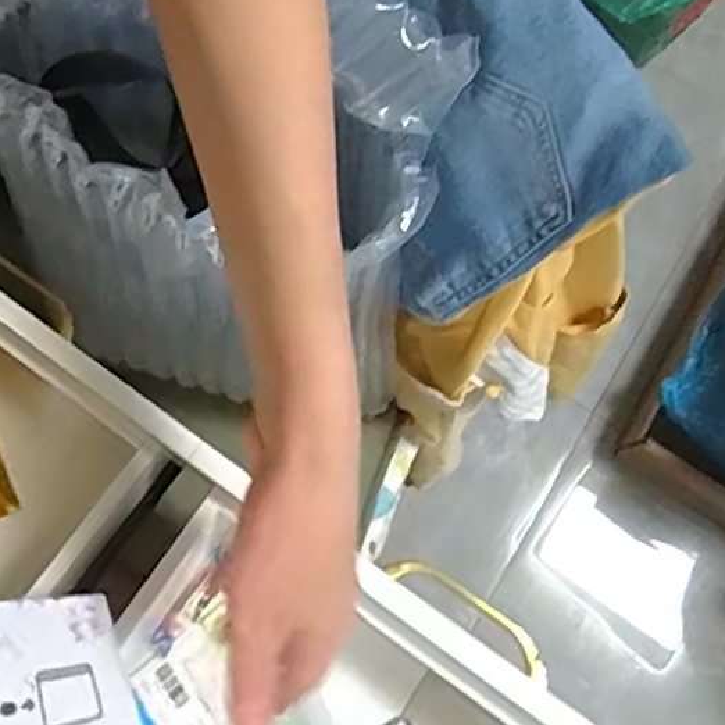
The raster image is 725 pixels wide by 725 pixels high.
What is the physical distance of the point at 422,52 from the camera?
0.357m

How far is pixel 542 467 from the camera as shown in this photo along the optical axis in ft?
3.956

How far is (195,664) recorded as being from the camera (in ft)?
1.644

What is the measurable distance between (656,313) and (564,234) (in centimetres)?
97.0

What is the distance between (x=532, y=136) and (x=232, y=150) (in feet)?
0.585

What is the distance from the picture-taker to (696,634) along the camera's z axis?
1.197 meters

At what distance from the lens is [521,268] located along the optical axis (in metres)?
0.425

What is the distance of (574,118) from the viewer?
37.6 cm

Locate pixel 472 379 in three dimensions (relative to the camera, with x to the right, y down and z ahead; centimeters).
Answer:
(7.8, 0.6, 57.8)

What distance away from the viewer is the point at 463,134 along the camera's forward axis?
0.404 m

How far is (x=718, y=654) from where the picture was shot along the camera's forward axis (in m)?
1.175

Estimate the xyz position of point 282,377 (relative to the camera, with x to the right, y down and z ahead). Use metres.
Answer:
(-0.027, 0.002, 0.280)

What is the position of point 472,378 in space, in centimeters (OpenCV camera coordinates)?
(7.7, 0.5, 57.5)

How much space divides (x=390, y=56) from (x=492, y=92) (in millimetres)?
55

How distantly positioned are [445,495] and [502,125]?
0.912 meters

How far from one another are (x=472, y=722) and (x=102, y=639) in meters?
0.224

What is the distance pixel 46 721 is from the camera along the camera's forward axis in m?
0.345

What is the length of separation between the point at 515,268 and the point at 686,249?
1010 mm
